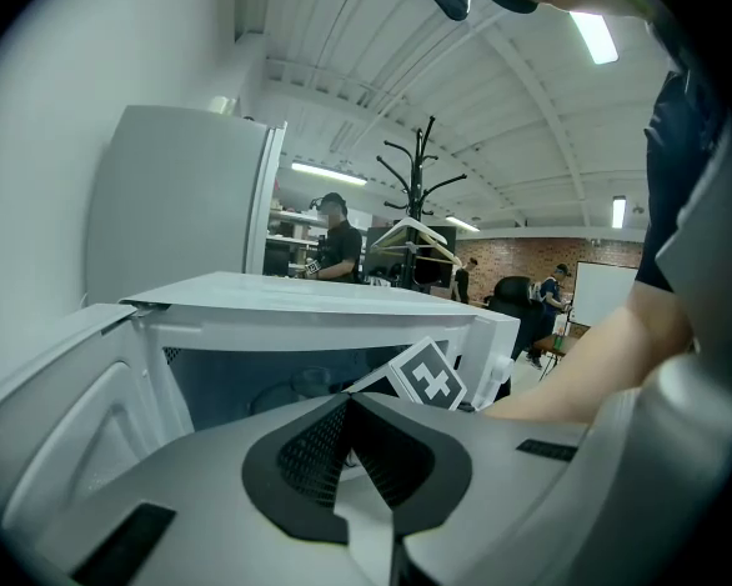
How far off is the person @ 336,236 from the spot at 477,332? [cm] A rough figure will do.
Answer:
roughly 135 cm
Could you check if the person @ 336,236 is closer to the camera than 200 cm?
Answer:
yes
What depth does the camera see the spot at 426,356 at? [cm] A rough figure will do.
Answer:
roughly 16 cm
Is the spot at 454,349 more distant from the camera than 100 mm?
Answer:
yes
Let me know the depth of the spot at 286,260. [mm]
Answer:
roughly 2756 mm
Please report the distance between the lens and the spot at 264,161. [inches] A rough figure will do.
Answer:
roughly 18 in
